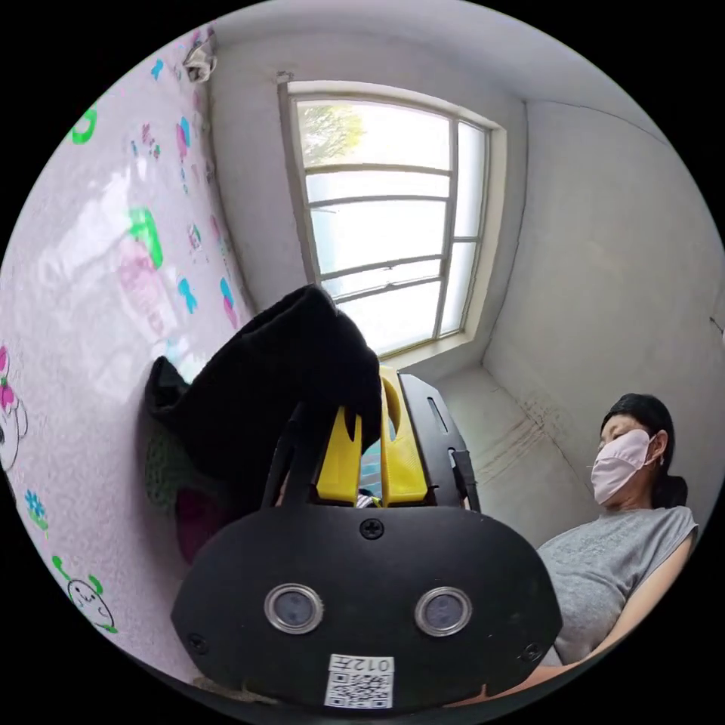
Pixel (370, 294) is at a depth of 199.2 cm.
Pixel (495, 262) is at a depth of 184.5 cm.
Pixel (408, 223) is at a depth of 161.3 cm.
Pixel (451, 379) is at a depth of 292.1 cm.
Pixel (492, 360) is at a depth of 278.9 cm.
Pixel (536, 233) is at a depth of 148.2 cm.
